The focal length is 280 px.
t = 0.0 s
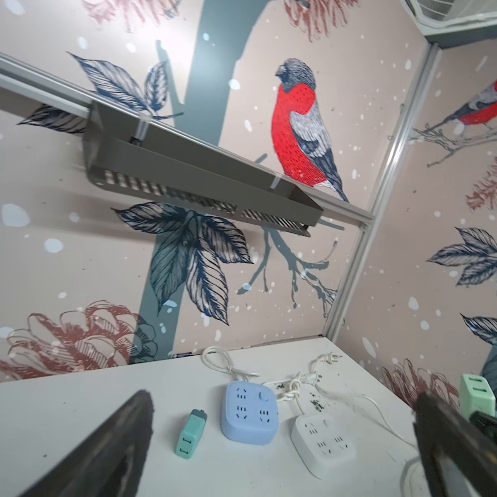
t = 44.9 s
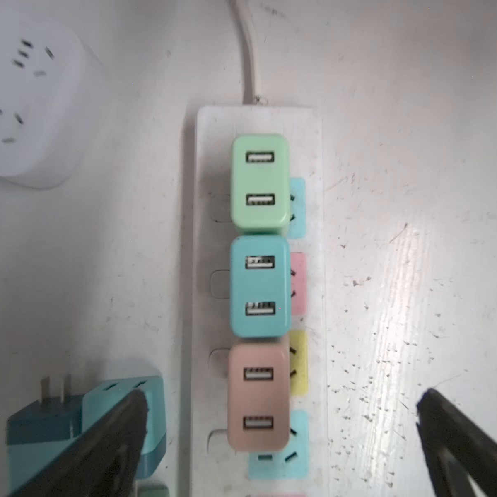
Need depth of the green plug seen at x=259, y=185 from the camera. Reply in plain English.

The camera sees the green plug seen at x=259, y=185 at a depth of 12.2 centimeters.

